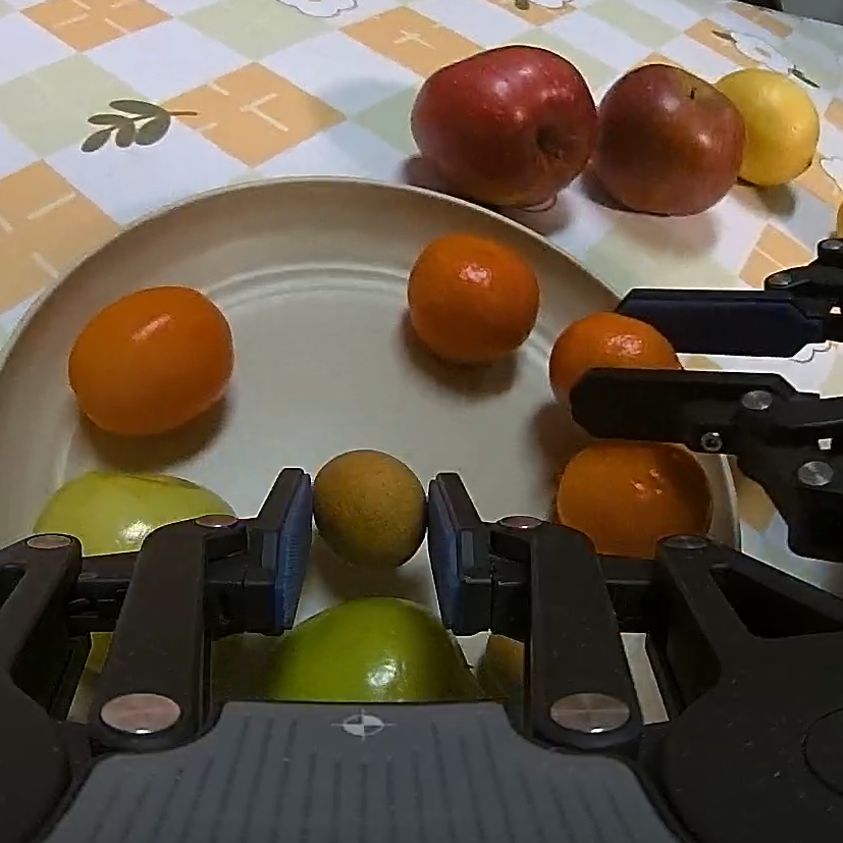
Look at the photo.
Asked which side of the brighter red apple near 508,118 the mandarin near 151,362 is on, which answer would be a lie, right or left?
right
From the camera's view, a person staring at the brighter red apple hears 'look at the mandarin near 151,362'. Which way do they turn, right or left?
left
